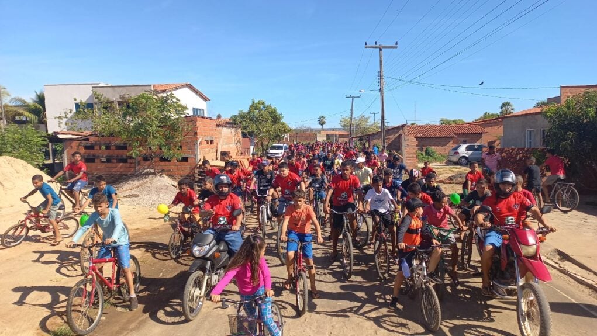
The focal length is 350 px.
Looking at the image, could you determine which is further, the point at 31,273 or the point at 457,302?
the point at 31,273

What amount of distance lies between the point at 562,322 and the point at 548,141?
37.7 feet

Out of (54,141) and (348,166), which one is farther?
(54,141)

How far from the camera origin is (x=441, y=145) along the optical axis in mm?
38781

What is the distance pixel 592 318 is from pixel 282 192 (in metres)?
5.66

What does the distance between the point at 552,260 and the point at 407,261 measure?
14.5 ft

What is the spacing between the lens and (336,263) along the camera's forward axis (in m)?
7.21

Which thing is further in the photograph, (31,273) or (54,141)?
(54,141)

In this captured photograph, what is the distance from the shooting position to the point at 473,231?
6879mm

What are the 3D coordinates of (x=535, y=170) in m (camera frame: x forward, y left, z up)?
(9.87, -6.69, -0.07)

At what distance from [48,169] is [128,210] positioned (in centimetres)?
828

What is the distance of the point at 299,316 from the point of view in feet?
16.4

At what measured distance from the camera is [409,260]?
4.95 meters

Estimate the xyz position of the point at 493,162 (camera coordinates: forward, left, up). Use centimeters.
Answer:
(1064, -594, 16)

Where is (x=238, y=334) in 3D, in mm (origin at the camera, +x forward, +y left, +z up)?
(3590, 618, -1709)

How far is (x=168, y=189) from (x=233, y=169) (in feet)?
21.5

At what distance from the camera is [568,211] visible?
11008 millimetres

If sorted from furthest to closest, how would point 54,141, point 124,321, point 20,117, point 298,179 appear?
1. point 20,117
2. point 54,141
3. point 298,179
4. point 124,321

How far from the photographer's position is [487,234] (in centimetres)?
510

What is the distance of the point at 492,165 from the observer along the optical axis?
1065cm

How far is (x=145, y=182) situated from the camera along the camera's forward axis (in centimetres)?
1529

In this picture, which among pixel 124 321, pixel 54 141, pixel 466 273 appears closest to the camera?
pixel 124 321

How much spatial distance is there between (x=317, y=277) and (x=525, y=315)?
327 cm
